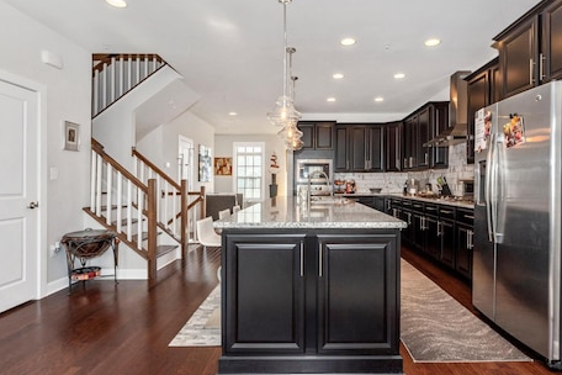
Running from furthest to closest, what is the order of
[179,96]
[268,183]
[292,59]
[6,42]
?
[268,183]
[179,96]
[292,59]
[6,42]

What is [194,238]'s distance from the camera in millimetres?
6827

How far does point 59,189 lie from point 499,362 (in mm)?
4260

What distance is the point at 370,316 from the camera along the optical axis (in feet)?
7.38

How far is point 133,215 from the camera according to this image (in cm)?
524

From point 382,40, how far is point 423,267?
2.92 metres

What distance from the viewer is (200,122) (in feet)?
29.3

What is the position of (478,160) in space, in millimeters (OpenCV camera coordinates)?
(1684, -228, 3023)

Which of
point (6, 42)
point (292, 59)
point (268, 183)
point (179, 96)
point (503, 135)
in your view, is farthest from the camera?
point (268, 183)

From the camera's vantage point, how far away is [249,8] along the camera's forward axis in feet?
10.1

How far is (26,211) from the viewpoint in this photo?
3.64m

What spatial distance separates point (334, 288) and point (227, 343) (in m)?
0.73

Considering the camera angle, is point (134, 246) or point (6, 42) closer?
point (6, 42)

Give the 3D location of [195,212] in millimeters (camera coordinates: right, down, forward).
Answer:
(-1703, 491, 7607)

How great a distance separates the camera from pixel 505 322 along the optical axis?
2.65 metres

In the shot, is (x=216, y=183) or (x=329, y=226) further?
(x=216, y=183)

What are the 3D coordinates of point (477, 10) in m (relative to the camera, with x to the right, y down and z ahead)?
(1.68, -1.51, 2.97)

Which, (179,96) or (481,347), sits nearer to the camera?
(481,347)

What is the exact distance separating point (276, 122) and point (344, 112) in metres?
4.43

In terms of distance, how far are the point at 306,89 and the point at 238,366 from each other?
4.36 meters

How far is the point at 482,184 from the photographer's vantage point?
9.83 ft

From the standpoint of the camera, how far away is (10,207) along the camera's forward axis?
346cm

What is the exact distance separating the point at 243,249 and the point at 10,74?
9.07ft
